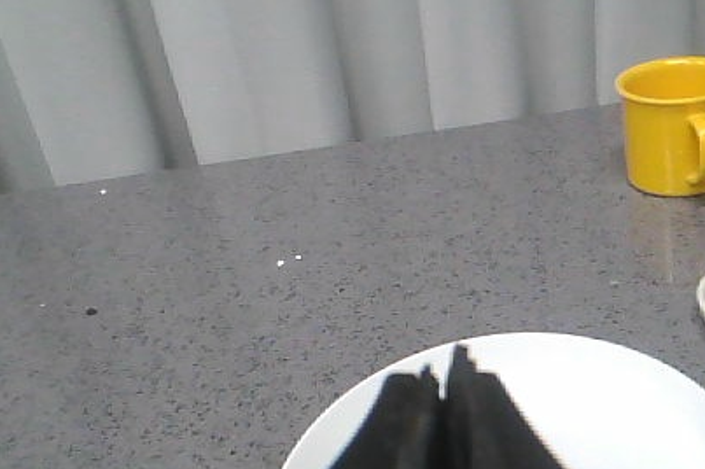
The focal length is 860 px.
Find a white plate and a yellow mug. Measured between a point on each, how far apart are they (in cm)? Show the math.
White plate: at (651, 447), depth ≈ 36.0 cm
Yellow mug: at (679, 100), depth ≈ 51.5 cm
Gap in the image plane ≈ 17.8 cm
Depth gap = 51.5 − 36.0 = 15.5 cm
Total distance = √(gap in the image plane² + depth gap²) = √(17.8² + 15.5²) = 23.6 cm
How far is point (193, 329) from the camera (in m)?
0.50
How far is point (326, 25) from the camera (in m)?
0.68
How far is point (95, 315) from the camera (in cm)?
52.6
